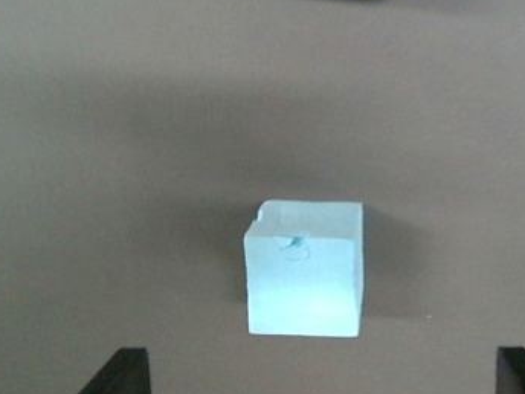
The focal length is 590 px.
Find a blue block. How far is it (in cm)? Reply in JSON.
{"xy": [304, 266], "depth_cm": 31.4}
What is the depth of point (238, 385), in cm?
40.7
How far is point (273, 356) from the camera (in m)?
0.399
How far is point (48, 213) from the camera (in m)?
0.382
